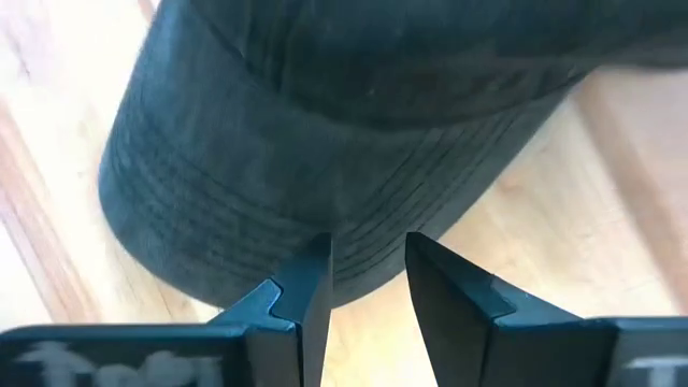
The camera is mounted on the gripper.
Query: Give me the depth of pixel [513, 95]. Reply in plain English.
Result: Roughly 120 mm.
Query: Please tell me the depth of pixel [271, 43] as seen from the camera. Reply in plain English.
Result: It's roughly 123 mm from the lens.
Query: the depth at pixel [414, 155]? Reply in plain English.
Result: I'd estimate 125 mm.
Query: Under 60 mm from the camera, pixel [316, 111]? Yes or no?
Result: no
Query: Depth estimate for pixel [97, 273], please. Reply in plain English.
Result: The camera is 166 mm from pixel [97, 273].
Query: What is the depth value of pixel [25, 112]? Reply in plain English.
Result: Looks like 169 mm.
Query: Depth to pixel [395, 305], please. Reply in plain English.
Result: Close to 142 mm.
